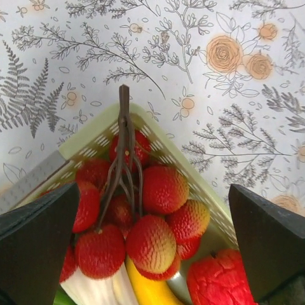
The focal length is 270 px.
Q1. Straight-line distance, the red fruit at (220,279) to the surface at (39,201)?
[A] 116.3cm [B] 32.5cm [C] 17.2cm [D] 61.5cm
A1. C

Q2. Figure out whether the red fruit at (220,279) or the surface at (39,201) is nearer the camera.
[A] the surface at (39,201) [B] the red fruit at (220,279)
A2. A

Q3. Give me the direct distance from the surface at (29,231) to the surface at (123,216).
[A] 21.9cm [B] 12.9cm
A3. B

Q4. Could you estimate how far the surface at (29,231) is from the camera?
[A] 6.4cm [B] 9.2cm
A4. B

